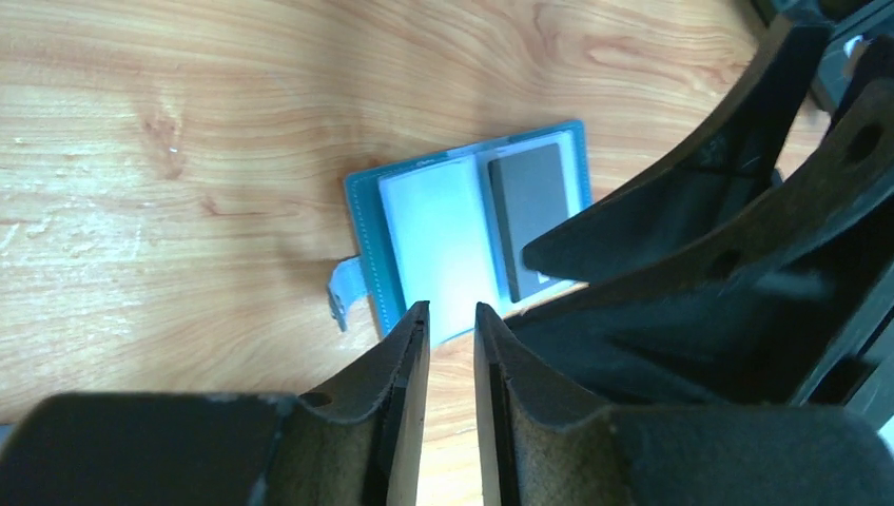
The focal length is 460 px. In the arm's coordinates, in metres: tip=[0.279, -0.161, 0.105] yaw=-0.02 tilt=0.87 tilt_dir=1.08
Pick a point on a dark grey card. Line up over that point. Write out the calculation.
Dark grey card: pixel (526, 173)
Spot straight below the gripper: (363, 268)
Gap right in the picture ≈ 0.096 m
Gap up in the picture ≈ 0.050 m
Picture right, in the arm's axes = (cos(yaw), sin(yaw)) = (cos(-0.02), sin(-0.02)) = (1.000, -0.020)
Picture up, in the arm's axes = (-sin(yaw), cos(yaw)) = (0.020, 1.000)
Move = gap right * picture right + gap up * picture up = 0.096 * (1.000, -0.020) + 0.050 * (0.020, 1.000) = (0.097, 0.048) m
Goal = tip + move = (0.279, -0.161) + (0.097, 0.048) = (0.376, -0.113) m
Length of the move = sqrt(0.097^2 + 0.048^2) = 0.108 m
Lined up before the move (within 0.02 m)? 0.108 >= 0.02, so no
